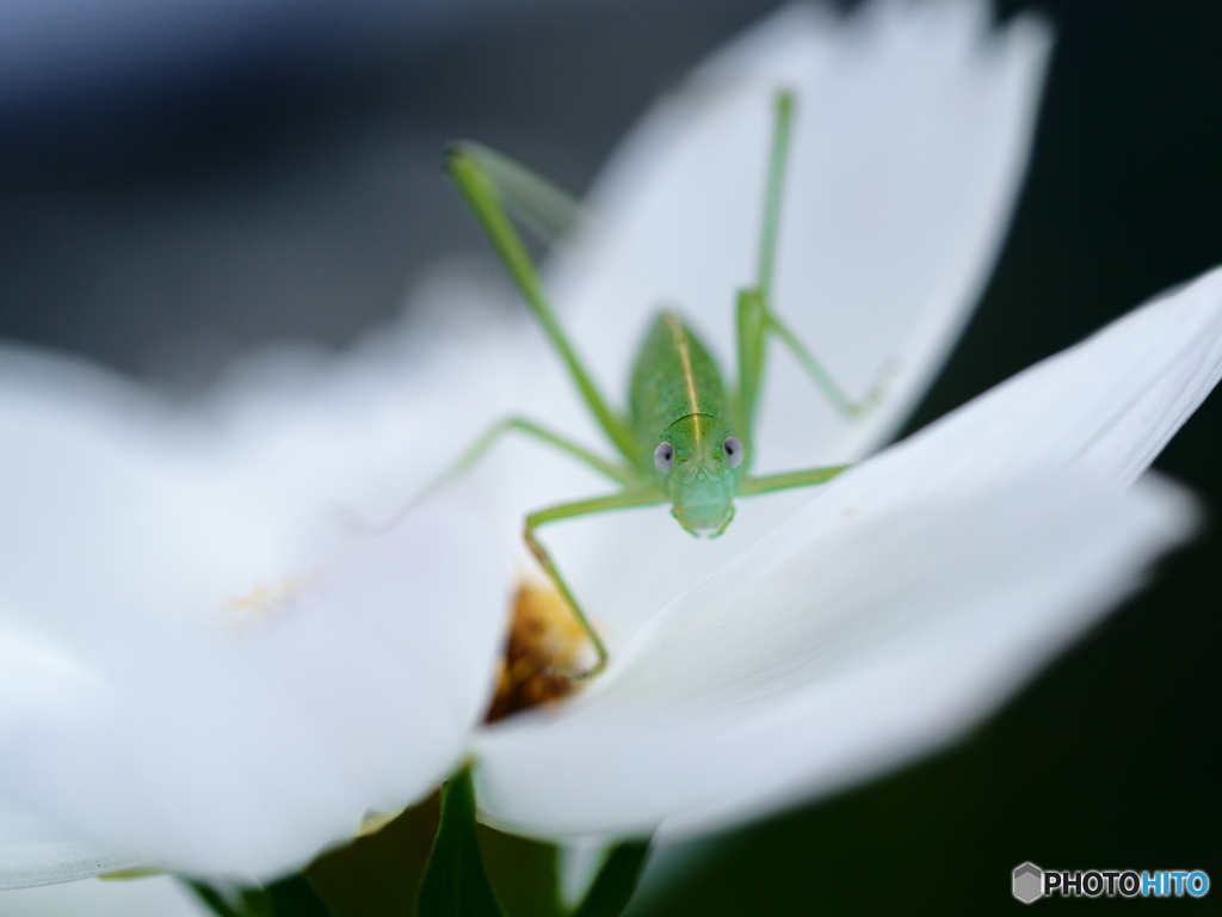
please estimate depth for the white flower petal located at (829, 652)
3.6 in
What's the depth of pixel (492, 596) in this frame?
3.9 in
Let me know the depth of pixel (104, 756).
3.4 in
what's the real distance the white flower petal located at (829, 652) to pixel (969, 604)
0.3 in
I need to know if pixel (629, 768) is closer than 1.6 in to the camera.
no
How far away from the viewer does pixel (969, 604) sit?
3.4 in
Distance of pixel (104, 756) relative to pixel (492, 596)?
0.8 in
